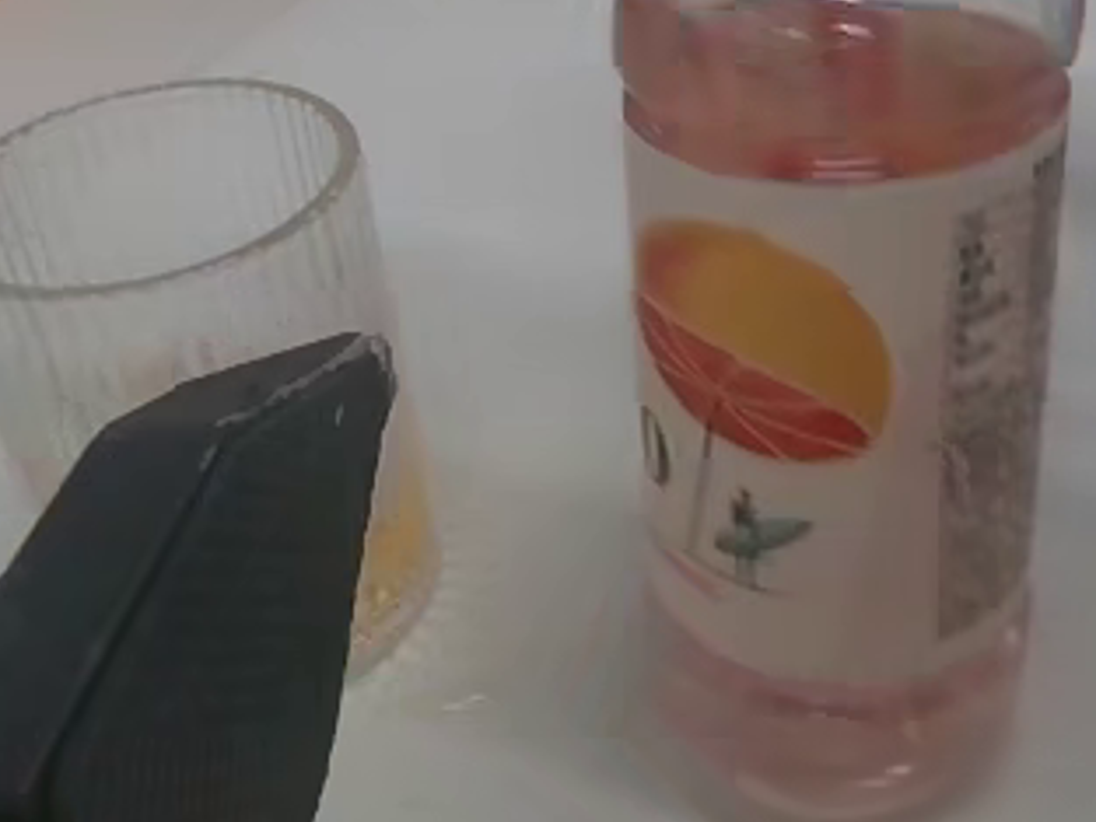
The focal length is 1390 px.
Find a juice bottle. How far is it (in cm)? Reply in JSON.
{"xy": [849, 26], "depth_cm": 15.9}
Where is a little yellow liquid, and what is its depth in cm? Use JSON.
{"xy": [772, 92], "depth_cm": 16.2}
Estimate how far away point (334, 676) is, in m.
0.084
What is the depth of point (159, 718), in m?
0.064
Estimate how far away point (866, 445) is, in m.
0.180
